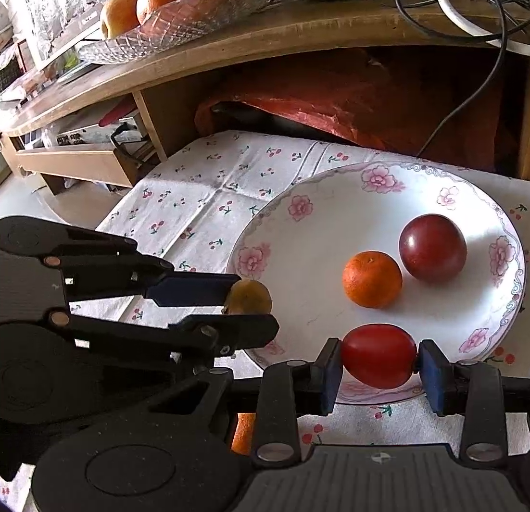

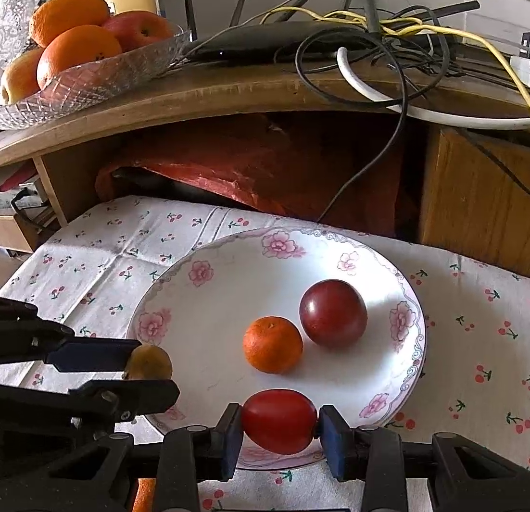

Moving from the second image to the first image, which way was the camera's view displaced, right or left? left
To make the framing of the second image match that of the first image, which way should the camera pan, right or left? left
